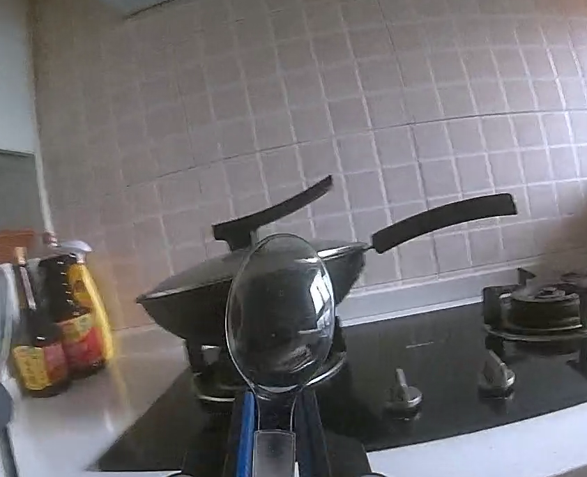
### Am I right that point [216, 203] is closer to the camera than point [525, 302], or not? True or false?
False

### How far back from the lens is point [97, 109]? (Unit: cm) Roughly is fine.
Roughly 86 cm from the viewpoint.

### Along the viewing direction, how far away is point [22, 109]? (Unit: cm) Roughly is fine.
82 cm, roughly.

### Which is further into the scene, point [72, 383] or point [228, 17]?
Point [228, 17] lies farther out.

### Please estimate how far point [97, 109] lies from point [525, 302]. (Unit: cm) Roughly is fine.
90 cm or so.

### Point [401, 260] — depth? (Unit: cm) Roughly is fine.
It's about 82 cm away.

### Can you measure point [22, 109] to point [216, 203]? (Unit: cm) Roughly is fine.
Roughly 53 cm.

